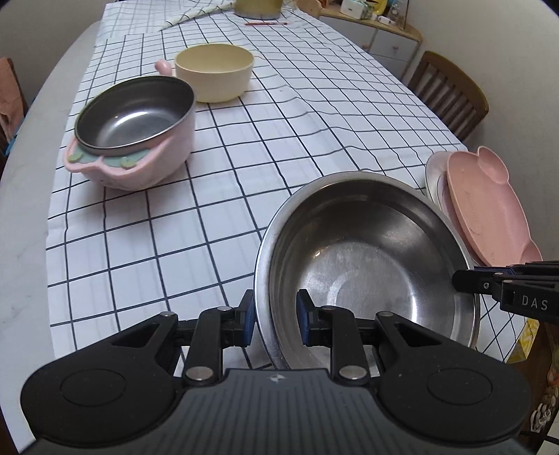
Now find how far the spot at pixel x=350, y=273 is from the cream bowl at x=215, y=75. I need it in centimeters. Around 26.9 cm.
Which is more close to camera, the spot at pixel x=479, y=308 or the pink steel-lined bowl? The spot at pixel x=479, y=308.
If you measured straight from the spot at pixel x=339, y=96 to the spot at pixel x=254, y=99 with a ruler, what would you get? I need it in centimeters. Around 15.2 cm.
